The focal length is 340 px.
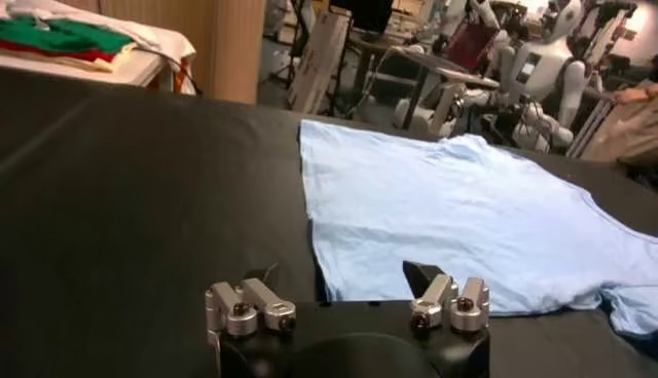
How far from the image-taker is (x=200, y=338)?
26.3cm
